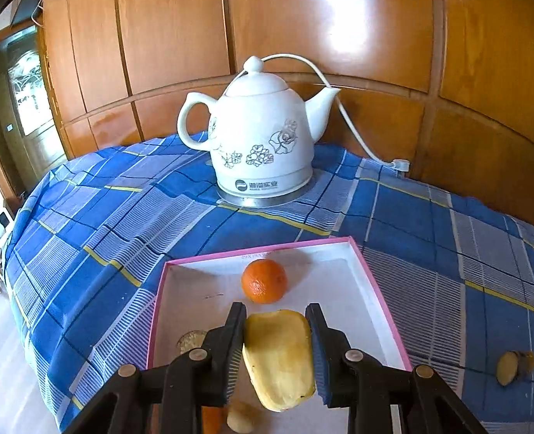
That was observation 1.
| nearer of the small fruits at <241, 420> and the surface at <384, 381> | the surface at <384, 381> |
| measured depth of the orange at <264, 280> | 7.4 in |
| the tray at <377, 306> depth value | 6.6 in |
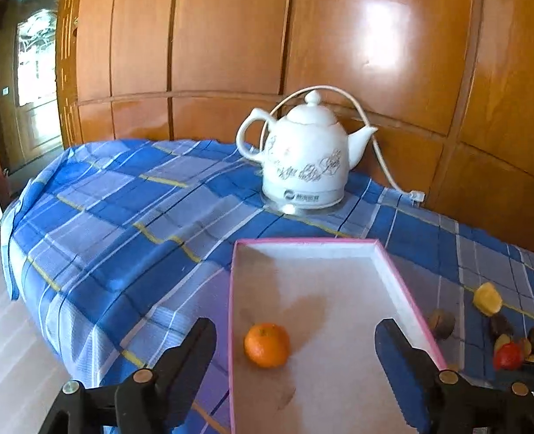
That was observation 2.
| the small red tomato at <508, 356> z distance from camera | 4.4 in |
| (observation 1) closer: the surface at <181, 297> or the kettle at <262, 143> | the surface at <181, 297> |
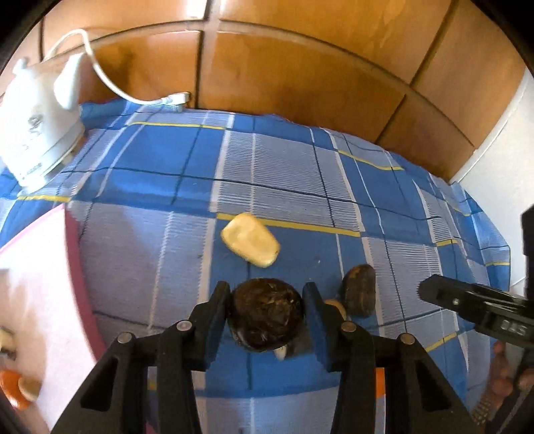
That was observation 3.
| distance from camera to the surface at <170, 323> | 5.2 in |
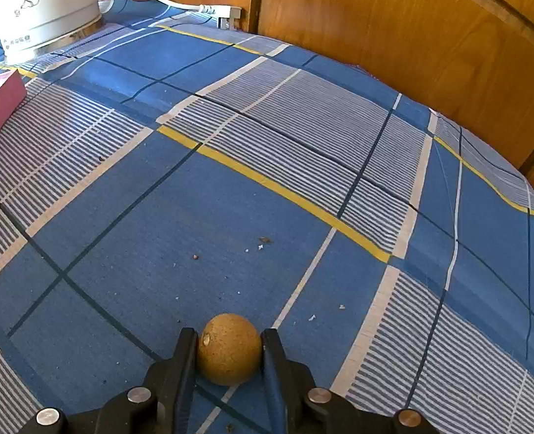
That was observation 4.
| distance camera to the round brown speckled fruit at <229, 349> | 4.0 in |
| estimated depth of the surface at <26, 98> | 7.7 in |
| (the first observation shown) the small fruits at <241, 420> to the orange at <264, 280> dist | 4.4 in |
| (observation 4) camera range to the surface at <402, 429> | 2.4 in |
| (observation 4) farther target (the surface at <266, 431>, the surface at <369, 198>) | the surface at <369, 198> |
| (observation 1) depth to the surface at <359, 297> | 7.7 in |
